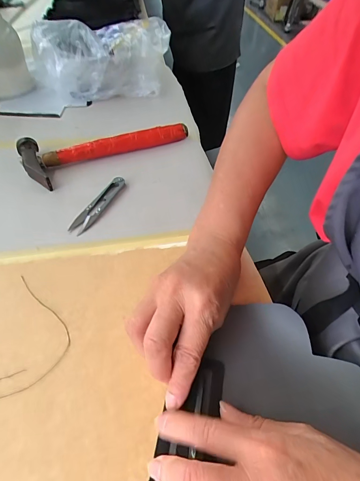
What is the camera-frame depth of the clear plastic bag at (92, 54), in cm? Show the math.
Opposite edges: (31, 50), (168, 46)
Actual span across the view ≈ 24.7 cm
Span in the image = √((168 − 31)² + (50 − 46)²) = 137 px
Focal length ≈ 310 px
Depth = focal length × actual span ÷ span in the image = 310 × 24.7 ÷ 137 = 55.9 cm
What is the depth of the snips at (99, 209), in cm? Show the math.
Opposite edges: (123, 178), (71, 232)
Actual span across the view ≈ 9.5 cm
Span in the image = √((123 − 71)² + (232 − 178)²) = 75 px
Depth = focal length × actual span ÷ span in the image = 310 × 9.5 ÷ 75 = 39.3 cm
